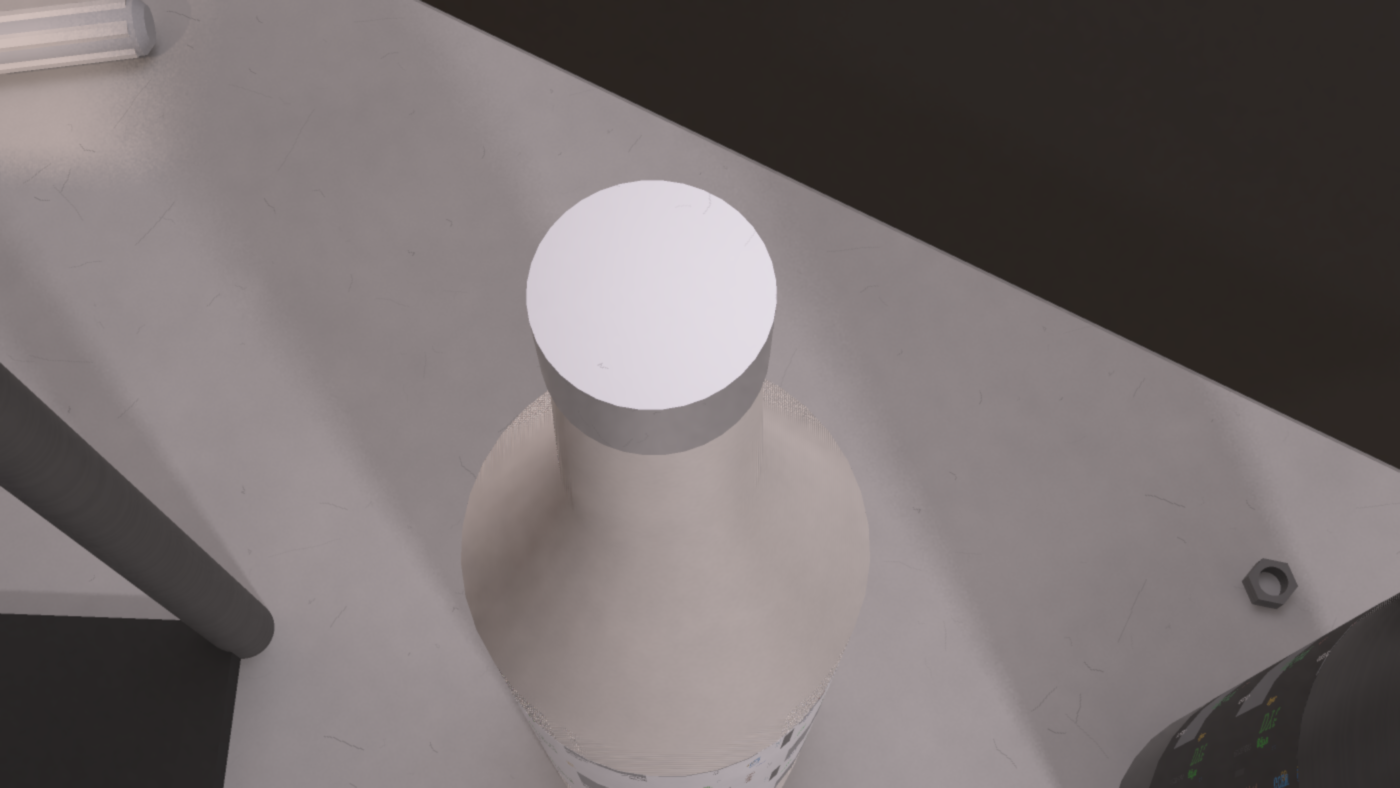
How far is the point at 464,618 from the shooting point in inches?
19.17

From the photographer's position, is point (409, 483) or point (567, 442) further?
point (409, 483)

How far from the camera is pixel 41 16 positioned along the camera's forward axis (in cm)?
53.5

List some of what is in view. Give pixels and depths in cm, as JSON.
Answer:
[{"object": "bottle", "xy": [663, 509], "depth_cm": 22.9}]

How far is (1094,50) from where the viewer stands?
2.690 ft

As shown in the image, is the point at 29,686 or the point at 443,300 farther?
the point at 443,300

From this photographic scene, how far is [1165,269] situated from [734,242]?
816 mm

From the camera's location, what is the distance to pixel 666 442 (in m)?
0.20

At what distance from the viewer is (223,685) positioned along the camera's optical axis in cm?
46.9

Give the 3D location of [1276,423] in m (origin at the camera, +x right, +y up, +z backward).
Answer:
(0.180, -0.009, -0.510)

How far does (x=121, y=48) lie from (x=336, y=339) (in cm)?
12.5

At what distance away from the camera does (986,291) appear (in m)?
0.53

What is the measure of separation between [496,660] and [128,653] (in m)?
0.22

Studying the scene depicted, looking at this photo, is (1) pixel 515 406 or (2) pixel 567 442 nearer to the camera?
(2) pixel 567 442

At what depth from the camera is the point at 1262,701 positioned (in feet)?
1.18

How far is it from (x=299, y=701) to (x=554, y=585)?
23.8 cm

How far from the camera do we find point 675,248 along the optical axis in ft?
0.65

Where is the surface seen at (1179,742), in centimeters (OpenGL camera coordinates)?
(12.4, -9.0, -42.2)
